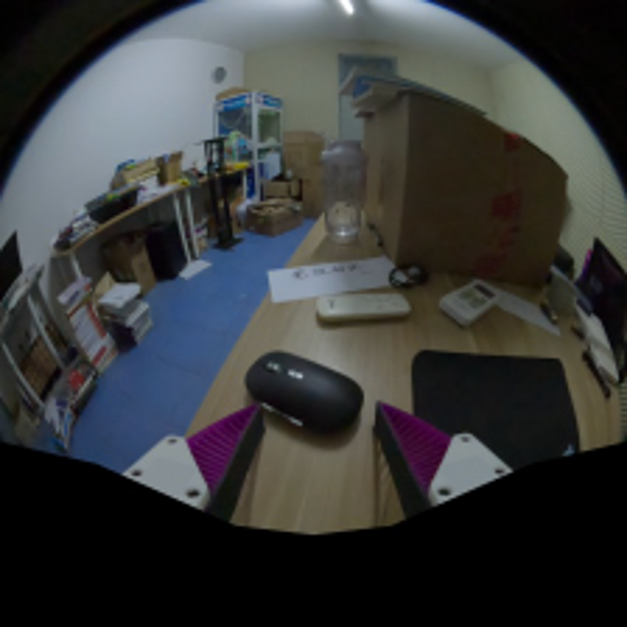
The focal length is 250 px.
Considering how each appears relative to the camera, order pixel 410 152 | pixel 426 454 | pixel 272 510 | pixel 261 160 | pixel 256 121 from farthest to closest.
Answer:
pixel 261 160, pixel 256 121, pixel 410 152, pixel 272 510, pixel 426 454

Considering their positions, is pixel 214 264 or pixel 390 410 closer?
pixel 390 410

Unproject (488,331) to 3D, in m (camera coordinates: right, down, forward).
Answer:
(0.241, 0.026, 0.275)

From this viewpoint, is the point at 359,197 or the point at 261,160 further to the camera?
the point at 261,160

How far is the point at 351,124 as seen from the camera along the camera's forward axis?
2653mm

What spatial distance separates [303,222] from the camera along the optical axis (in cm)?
284.6

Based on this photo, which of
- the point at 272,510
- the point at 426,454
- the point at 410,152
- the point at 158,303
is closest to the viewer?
the point at 426,454

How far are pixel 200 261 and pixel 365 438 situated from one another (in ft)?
7.456

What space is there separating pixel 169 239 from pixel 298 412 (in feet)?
6.750

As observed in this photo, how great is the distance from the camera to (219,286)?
173.0 cm

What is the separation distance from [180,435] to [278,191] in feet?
9.316

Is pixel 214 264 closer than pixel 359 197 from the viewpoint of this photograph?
No

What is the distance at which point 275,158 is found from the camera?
281.9 centimetres

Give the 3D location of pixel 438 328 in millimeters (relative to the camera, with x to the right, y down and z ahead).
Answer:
(158, 20, 283)

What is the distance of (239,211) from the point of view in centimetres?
261.2

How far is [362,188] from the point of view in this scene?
0.434 metres

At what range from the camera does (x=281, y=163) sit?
2908 mm

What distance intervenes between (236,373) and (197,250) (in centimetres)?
226.9

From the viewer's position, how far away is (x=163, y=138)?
166.6 centimetres

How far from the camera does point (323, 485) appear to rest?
0.487 feet

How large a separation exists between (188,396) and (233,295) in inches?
32.52

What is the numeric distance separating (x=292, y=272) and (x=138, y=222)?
2263 mm

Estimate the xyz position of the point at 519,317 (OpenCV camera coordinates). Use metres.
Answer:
(0.342, 0.008, 0.297)
